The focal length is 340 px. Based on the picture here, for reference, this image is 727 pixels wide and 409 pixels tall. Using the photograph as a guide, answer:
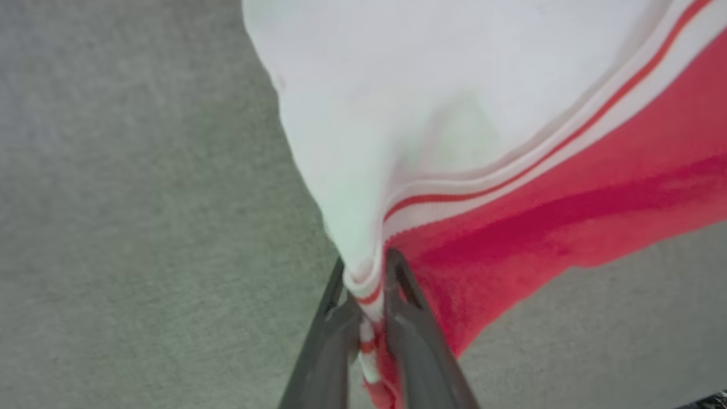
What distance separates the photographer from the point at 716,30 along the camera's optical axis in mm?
90

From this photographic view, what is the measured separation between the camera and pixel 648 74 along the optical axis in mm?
93

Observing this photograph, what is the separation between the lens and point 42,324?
0.379 ft

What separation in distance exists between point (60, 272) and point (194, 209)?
0.167 ft

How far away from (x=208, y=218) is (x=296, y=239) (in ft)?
0.091

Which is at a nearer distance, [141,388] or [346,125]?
[346,125]

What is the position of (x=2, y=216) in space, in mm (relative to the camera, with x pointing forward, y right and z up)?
(105, -113, -4)

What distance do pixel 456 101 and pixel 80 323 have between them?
0.142m

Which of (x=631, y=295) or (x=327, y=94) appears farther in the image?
(x=631, y=295)

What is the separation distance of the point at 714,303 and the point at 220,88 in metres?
0.206

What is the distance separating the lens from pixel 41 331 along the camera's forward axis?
0.116m

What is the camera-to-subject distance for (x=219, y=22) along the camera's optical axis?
0.311ft

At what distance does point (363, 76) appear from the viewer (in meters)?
0.090

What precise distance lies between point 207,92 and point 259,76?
1.6 cm

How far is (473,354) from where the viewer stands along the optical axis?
131mm

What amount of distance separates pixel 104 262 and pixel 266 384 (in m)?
0.071

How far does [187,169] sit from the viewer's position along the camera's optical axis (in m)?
0.103

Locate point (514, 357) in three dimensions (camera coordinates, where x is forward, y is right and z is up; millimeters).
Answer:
(133, 61, -62)

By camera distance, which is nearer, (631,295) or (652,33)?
(652,33)

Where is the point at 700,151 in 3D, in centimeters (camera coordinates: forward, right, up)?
(10.1, 10.7, 1.7)

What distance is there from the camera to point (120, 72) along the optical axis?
0.097 meters
